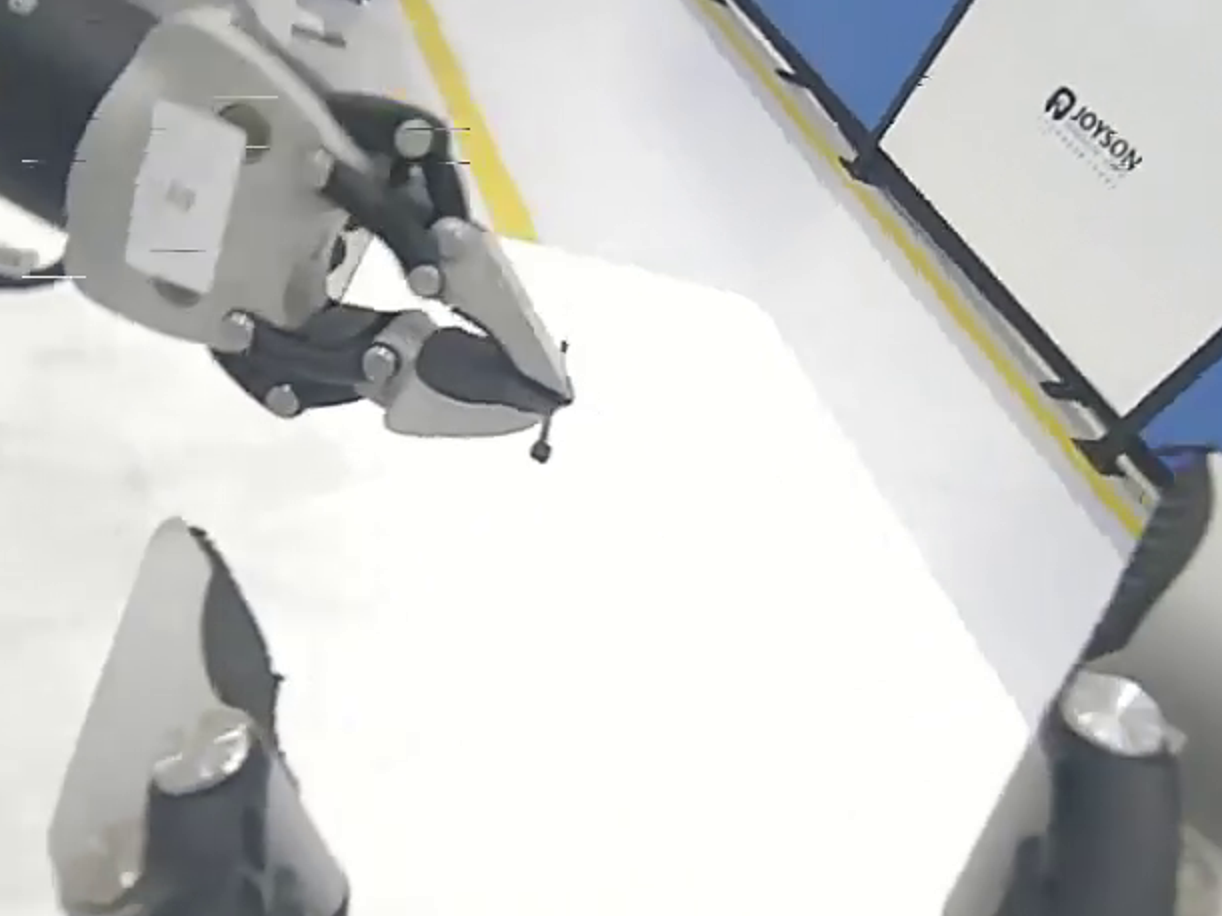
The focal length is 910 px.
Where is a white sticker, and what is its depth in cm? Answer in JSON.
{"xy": [195, 159], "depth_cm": 19.7}
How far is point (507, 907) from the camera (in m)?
0.317
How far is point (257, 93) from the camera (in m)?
0.194
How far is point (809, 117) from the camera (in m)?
3.163
